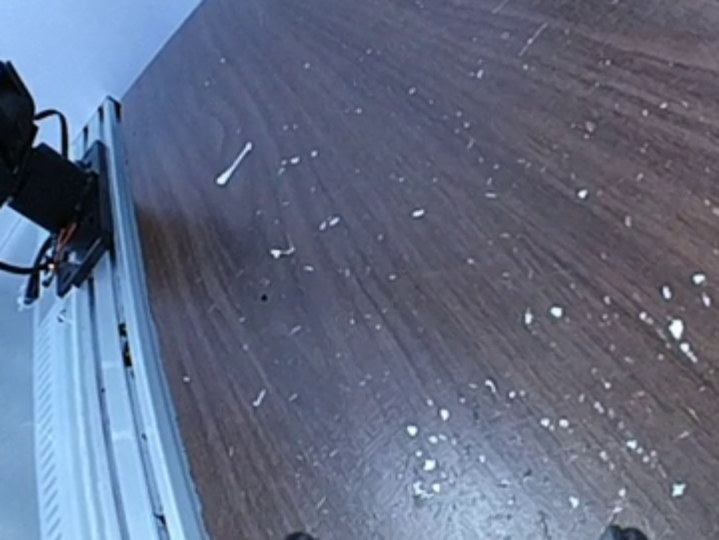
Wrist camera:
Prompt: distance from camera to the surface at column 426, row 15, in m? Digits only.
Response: 0.336

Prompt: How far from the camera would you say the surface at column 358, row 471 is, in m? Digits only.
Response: 0.226

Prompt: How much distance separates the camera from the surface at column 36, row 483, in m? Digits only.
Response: 0.398

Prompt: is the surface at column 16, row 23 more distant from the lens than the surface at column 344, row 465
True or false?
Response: true

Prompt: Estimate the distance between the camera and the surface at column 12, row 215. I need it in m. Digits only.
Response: 0.735

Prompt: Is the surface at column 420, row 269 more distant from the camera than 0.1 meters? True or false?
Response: true

